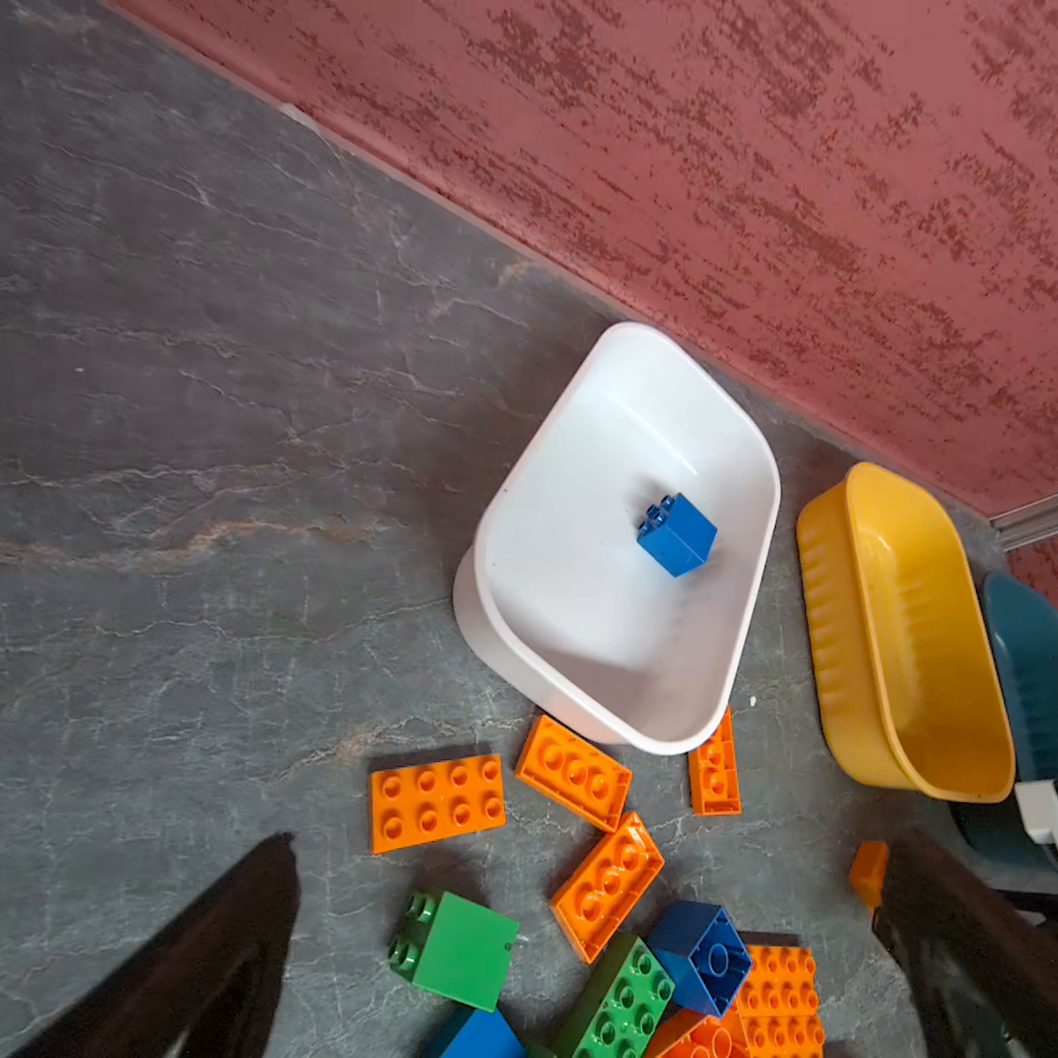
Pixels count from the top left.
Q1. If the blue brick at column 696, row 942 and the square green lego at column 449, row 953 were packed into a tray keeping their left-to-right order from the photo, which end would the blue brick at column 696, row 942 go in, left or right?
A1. Right.

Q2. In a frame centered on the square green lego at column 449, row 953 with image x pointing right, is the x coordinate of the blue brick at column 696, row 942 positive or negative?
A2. Positive.

